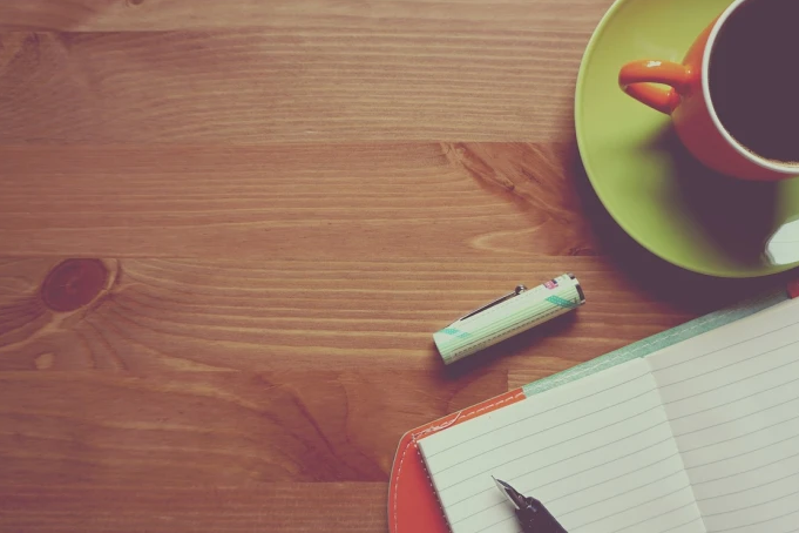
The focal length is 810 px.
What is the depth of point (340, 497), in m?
0.36
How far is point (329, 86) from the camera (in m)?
0.37
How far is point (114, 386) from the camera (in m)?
0.37
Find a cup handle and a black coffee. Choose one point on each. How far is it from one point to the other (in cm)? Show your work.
Cup handle: pixel (656, 75), depth ≈ 30.2 cm
Black coffee: pixel (792, 75), depth ≈ 31.5 cm
Offset across the image ≈ 5.7 cm
Depth offset = 31.5 − 30.2 = 1.3 cm
Straight-line distance = √(offset across the image² + depth offset²) = √(5.7² + 1.3²) = 5.8 cm
